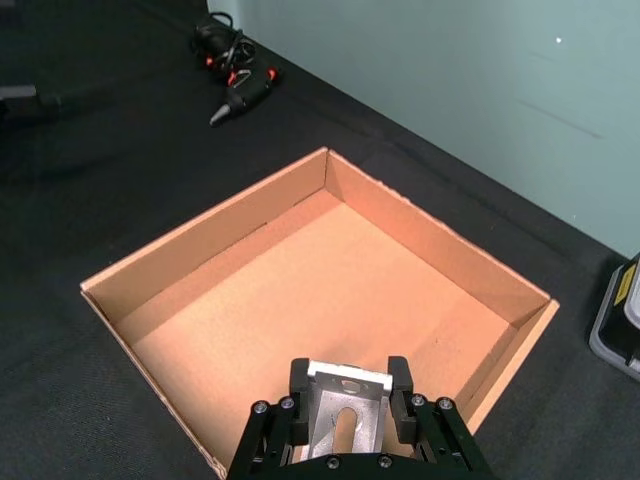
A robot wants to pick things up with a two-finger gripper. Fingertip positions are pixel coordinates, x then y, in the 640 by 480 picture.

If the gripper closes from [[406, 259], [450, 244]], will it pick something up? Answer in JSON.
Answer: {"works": true}

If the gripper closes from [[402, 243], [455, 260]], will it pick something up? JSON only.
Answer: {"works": false, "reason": "too_narrow"}

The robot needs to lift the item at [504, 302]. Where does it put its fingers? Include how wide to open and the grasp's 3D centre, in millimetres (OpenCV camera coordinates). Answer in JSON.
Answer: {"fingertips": [[466, 360], [522, 399]], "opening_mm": 36, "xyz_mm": [105, 83, 235]}

